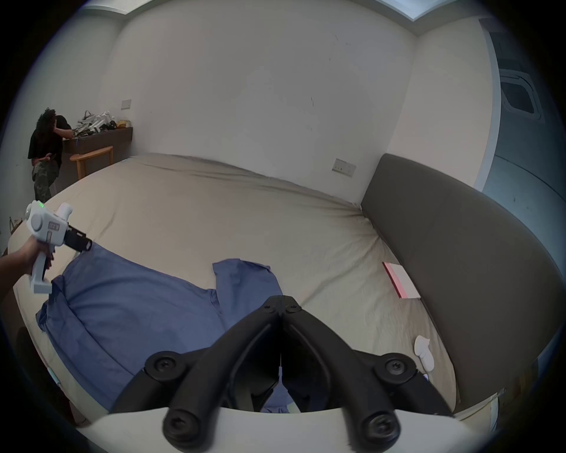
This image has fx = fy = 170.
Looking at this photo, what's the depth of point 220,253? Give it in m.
0.472 meters
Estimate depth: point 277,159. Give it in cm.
117.6 centimeters
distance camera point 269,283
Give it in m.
0.432 meters
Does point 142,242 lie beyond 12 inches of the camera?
Yep
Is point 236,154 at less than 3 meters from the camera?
Yep
